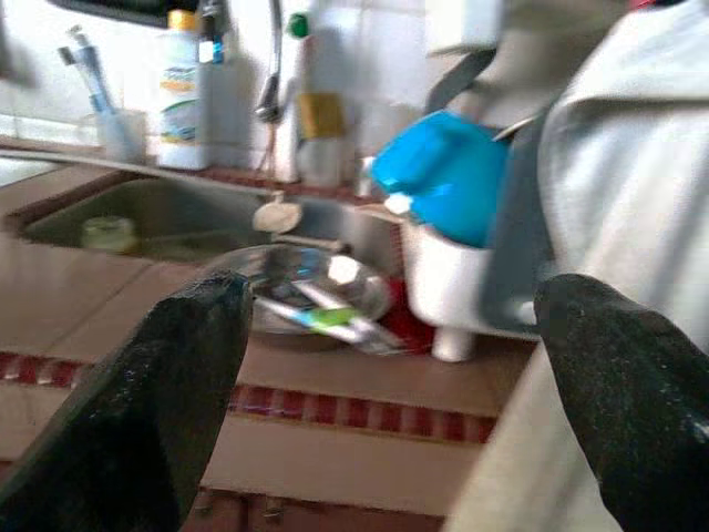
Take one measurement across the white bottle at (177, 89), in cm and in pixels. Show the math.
True size ≈ 6.1 cm
Edges: (160, 89), (202, 89)
Size in the image = 202 - 160 = 42 px
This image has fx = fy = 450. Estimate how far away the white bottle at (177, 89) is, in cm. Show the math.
Distance from the camera = focal length * true size / size in the image = 450 * 6.1 / 42 = 65.4 cm
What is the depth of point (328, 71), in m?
0.671
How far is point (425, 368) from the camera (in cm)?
28.6
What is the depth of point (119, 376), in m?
0.060
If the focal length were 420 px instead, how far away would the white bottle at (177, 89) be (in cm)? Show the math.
Distance from the camera = focal length * true size / size in the image = 420 * 6.1 / 42 = 61.0 cm
